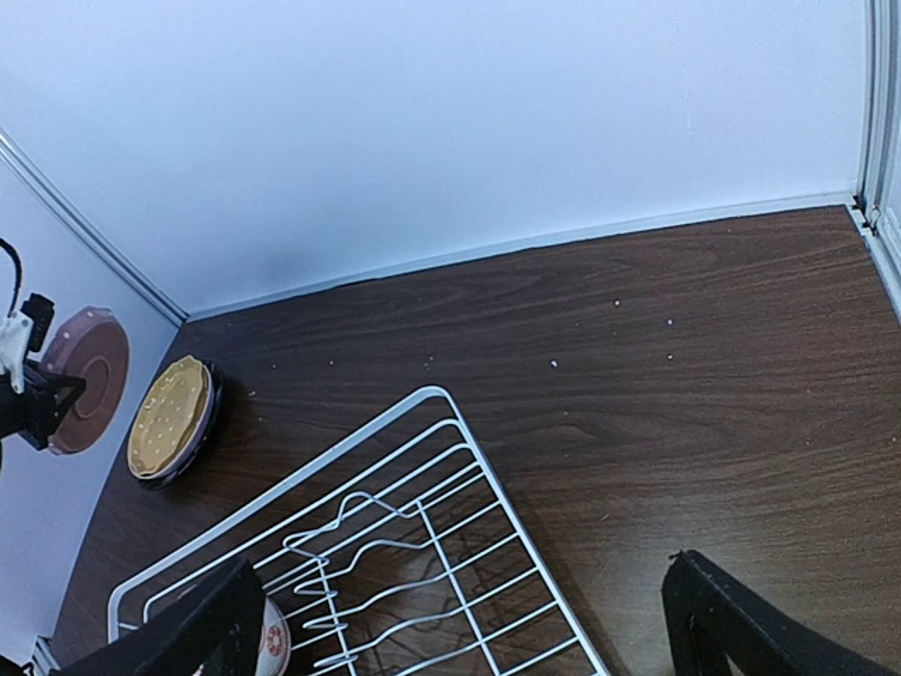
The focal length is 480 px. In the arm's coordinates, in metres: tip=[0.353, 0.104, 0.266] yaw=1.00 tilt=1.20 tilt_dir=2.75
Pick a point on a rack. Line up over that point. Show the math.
Rack: at (399, 562)
Where the gripper would land: (624, 646)
Gap right in the picture ≈ -0.176 m
Gap up in the picture ≈ 0.089 m
Picture right, in the arm's axes = (cos(yaw), sin(yaw)) = (cos(1.00), sin(1.00)) = (0.540, 0.841)
Picture up, in the arm's axes = (-sin(yaw), cos(yaw)) = (-0.841, 0.540)
Move = gap right × picture right + gap up × picture up = -0.176 × (0.540, 0.841) + 0.089 × (-0.841, 0.540) = (-0.170, -0.100) m
Target = tip + move = (0.353, 0.104) + (-0.170, -0.100) = (0.183, 0.004) m
Distance to move = √((-0.170)² + (-0.100)²) = 0.197 m
Lined up already (within 0.02 m)? 0.197 ≥ 0.02, so no
